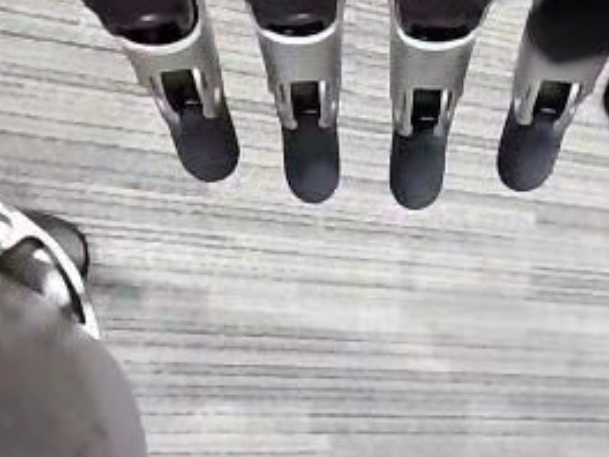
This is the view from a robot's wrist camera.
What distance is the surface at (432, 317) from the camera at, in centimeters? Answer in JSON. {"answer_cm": 61.4}
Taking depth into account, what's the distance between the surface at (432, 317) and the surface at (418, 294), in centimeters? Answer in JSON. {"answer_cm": 2.4}
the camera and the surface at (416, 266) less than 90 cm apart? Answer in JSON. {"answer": true}
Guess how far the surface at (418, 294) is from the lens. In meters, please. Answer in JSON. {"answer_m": 0.614}
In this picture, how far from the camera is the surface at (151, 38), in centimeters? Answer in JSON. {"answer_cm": 12.6}
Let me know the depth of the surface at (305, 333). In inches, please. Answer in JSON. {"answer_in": 23.1}
